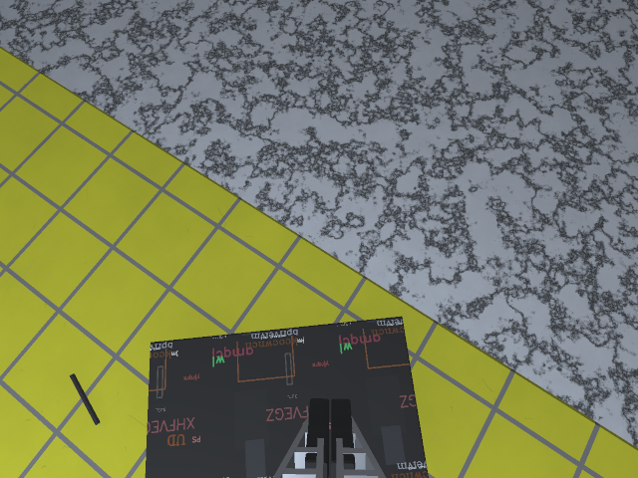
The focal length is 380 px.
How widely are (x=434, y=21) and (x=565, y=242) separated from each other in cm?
75.6

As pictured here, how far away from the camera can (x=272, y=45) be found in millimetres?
1153

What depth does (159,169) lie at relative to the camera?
1.049 ft

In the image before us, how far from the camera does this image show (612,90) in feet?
3.473

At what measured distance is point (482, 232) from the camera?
37.24 inches

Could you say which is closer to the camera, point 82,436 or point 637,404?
point 82,436

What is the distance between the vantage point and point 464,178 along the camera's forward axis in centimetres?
99.3

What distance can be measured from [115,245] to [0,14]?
1.478 metres

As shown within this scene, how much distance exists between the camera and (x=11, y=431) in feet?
0.857

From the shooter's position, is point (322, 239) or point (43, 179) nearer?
point (43, 179)

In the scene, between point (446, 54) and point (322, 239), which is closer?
point (322, 239)

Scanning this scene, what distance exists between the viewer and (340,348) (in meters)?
0.238

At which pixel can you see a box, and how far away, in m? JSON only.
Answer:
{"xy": [267, 395], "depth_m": 0.231}

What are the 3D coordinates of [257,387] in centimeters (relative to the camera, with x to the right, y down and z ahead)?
(-3.8, 9.1, 23.2)

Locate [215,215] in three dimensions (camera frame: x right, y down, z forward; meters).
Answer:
(-0.083, -0.019, 0.305)

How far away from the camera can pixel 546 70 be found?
1.087 m

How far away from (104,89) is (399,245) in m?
0.975

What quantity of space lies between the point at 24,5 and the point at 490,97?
1.507 meters
